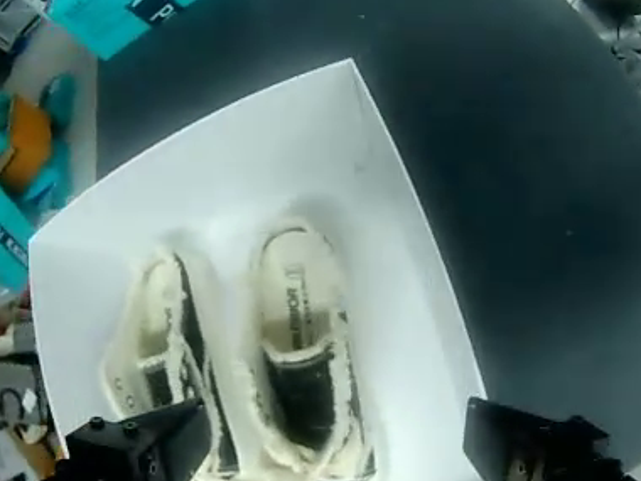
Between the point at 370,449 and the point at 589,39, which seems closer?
the point at 370,449

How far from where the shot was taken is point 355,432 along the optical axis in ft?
0.686

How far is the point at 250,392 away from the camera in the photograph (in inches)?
8.25

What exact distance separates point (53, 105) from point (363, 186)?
7.397 ft

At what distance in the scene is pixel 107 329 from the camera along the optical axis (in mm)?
297

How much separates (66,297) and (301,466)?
0.244 meters

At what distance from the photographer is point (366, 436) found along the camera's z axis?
0.728ft

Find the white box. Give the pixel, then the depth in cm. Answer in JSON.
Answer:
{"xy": [412, 287], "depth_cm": 29.4}

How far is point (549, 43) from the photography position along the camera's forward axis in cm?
31.5

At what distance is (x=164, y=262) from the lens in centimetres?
31.3

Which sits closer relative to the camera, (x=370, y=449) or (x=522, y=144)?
(x=370, y=449)

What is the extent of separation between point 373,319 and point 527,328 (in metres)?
0.138

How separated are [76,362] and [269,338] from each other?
0.572 feet

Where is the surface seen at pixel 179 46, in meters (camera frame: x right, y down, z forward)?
(-0.202, -0.284, 0.430)

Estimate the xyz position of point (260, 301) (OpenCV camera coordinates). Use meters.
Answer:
(-0.049, 0.049, 0.288)

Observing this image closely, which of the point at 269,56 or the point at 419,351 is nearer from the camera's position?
the point at 419,351

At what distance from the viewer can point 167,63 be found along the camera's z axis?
1.402 ft

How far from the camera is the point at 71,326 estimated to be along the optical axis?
25.1 centimetres
